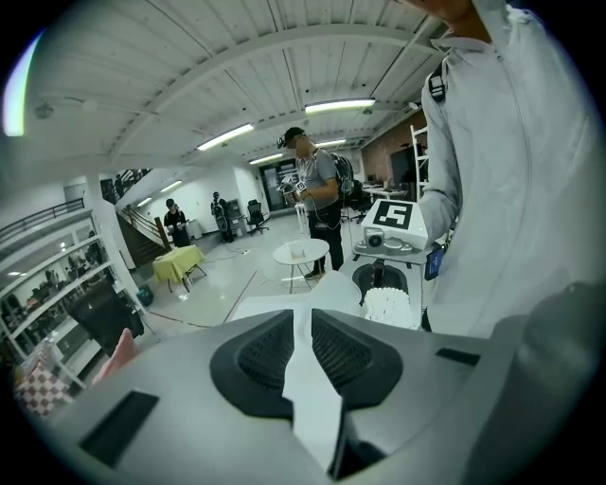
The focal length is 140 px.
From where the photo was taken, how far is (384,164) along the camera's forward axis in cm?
445.0

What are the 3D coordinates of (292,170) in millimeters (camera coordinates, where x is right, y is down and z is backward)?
(-465, -2840, -5686)

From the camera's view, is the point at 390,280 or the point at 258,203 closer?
the point at 390,280

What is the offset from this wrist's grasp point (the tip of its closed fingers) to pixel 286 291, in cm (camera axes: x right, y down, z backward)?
(-24.9, 71.5, -187.9)

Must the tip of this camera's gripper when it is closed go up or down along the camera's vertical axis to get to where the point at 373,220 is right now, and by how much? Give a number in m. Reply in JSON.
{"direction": "up", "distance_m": 0.082}

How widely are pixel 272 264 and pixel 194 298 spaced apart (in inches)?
61.11

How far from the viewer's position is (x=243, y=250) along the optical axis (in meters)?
3.81

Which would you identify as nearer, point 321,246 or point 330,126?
point 321,246

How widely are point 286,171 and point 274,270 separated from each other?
15.050ft

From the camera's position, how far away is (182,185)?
14.282 feet

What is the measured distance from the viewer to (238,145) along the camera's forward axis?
3990mm

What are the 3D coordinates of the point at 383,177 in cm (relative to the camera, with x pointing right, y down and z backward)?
(297.2, -222.5, -468.6)

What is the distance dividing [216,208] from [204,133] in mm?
2604

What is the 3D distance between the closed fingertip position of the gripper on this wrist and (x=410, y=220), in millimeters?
189

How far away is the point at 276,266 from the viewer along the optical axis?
2726 mm

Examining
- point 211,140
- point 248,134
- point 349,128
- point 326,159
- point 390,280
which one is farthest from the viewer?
point 349,128

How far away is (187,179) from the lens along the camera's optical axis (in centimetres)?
433.8

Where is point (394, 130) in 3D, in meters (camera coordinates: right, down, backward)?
(2.792, -3.306, -3.364)

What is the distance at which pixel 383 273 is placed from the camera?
0.19 metres

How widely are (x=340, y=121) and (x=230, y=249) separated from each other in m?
5.21

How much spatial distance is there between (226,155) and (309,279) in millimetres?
4959

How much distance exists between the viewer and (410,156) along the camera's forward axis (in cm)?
258.8

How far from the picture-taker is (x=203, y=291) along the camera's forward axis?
7.183ft

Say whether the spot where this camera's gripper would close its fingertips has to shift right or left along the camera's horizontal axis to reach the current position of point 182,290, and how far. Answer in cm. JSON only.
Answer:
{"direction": "left", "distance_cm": 236.8}

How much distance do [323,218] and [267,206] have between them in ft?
17.15

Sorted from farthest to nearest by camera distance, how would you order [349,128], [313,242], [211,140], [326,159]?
[349,128] → [211,140] → [313,242] → [326,159]

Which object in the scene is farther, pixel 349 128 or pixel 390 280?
pixel 349 128
